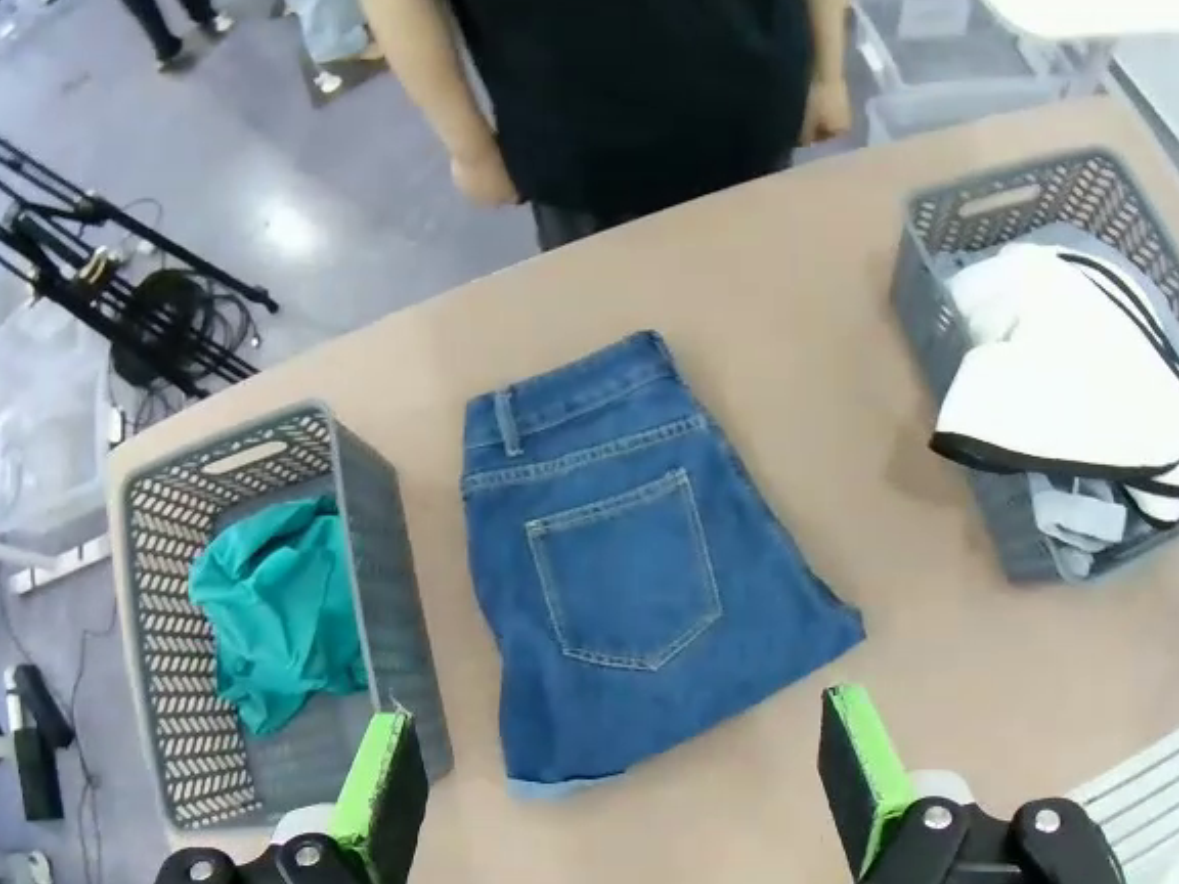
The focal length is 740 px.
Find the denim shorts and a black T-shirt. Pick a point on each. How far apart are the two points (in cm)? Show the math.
Denim shorts: at (649, 598), depth: about 53.9 cm
Black T-shirt: at (645, 97), depth: about 61.2 cm
Difference in the image plane: about 43.6 cm
Depth difference = 61.2 - 53.9 = 7.3 cm
Straight-line distance = sqrt(difference in the image plane^2 + depth difference^2) = sqrt(43.6^2 + 7.3^2) = 44.2 cm
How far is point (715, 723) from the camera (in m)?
0.507
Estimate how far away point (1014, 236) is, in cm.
55.2
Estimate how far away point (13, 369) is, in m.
1.796
